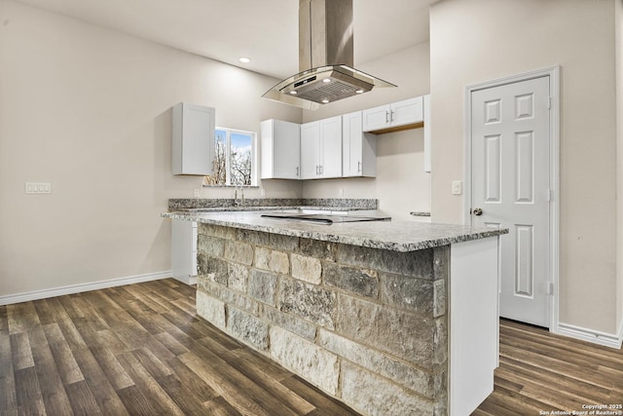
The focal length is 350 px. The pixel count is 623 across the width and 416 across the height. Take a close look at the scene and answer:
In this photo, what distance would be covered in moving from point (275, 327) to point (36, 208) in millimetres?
3044

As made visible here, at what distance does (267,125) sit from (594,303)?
4.37 metres

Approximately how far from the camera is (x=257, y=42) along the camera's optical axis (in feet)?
14.4

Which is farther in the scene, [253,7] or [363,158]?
[363,158]

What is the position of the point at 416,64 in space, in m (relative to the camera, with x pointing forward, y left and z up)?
(4.46, -1.33, 1.82)

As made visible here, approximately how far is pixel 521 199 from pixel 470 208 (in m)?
0.41

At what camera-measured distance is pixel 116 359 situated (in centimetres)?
222

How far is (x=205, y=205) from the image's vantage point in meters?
4.86

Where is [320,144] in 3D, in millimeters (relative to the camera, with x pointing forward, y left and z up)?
(5254, -138, 947)

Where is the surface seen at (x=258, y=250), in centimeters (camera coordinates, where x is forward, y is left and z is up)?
(229, 35, -28)

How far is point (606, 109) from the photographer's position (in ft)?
8.02

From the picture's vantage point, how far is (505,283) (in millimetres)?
2994

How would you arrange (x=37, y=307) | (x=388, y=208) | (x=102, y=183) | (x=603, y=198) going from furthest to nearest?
1. (x=388, y=208)
2. (x=102, y=183)
3. (x=37, y=307)
4. (x=603, y=198)

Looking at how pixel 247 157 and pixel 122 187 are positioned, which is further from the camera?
pixel 247 157

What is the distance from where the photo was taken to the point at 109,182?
405 centimetres

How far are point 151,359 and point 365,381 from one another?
4.59ft

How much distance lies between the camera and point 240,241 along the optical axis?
246 cm

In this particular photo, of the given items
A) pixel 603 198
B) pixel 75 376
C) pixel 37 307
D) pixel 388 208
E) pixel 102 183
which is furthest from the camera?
pixel 388 208

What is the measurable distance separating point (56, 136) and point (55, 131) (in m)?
0.06

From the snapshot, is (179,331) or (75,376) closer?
(75,376)

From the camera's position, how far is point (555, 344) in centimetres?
247

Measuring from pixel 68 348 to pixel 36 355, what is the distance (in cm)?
17

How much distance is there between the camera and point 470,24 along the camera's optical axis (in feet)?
10.3
